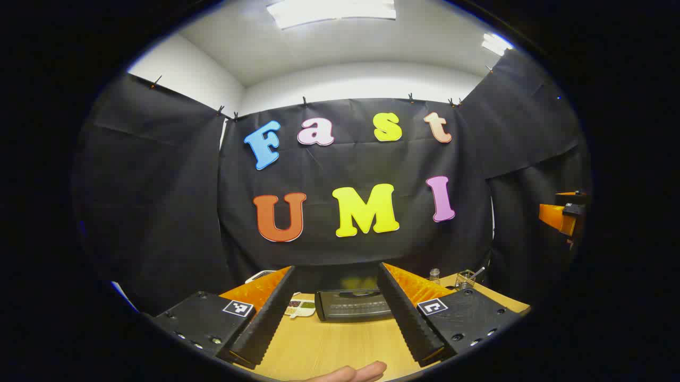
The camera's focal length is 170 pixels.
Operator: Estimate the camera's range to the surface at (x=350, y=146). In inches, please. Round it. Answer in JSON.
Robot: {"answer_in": 36}
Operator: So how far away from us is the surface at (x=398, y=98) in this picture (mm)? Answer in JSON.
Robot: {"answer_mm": 940}
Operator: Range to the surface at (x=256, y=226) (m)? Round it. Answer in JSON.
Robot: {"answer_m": 0.82}
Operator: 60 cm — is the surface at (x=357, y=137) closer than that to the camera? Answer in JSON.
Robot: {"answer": false}
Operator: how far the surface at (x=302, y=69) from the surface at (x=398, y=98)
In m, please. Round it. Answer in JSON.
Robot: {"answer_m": 1.14}
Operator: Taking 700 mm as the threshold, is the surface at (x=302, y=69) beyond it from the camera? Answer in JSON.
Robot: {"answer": true}
